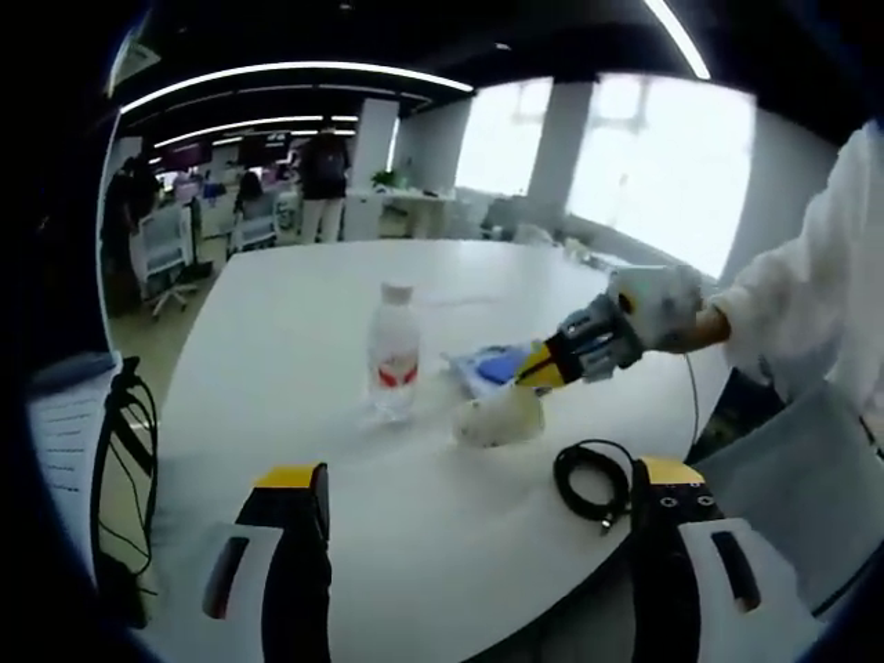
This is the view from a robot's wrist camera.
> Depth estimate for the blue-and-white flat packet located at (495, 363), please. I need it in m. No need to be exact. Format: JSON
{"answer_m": 0.49}
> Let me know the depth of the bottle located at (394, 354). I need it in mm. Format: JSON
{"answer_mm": 298}
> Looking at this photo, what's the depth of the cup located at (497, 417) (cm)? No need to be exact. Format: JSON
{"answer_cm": 29}
